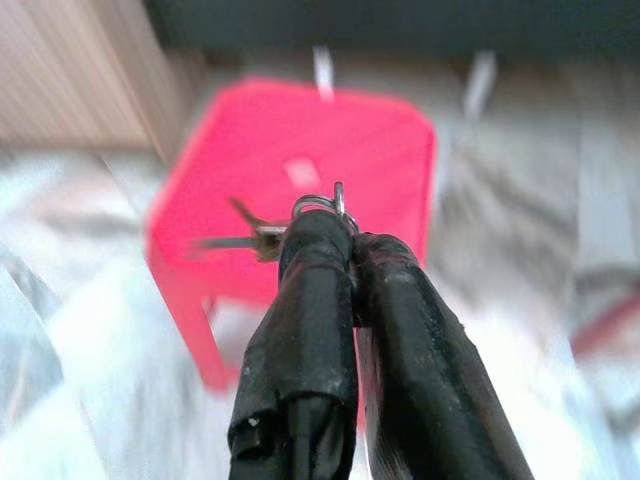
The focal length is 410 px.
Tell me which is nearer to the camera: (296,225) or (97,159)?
(296,225)

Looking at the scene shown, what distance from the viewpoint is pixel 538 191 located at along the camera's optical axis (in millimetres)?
943

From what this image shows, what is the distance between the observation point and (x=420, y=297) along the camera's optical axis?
0.214ft

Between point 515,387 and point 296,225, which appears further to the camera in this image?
point 515,387

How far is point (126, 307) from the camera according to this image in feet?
2.720

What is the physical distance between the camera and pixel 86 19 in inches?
27.59

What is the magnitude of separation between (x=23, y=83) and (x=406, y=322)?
1.025 meters

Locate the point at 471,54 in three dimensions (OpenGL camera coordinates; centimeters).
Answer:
(35.0, 38.6, -87.8)

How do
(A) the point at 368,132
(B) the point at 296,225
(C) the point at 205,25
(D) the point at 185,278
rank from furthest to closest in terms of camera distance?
(C) the point at 205,25 → (A) the point at 368,132 → (D) the point at 185,278 → (B) the point at 296,225

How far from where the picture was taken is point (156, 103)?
91.2 centimetres

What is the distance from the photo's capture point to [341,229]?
94mm

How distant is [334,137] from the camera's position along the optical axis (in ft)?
1.482

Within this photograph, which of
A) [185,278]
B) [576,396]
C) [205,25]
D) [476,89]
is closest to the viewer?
[185,278]

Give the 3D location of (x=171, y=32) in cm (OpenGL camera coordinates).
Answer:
(-30.9, 43.5, -88.9)

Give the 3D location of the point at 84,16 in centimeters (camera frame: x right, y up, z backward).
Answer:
(-38.9, 36.6, -69.5)

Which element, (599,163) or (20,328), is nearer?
(20,328)

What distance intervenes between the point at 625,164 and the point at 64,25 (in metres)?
1.247

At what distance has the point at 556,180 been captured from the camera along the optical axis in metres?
0.958

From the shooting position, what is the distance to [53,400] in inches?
29.00

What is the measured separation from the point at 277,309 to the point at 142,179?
1.045 m

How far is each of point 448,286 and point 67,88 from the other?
88.1 centimetres

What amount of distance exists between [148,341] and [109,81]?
52.1cm

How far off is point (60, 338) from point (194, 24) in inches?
27.79
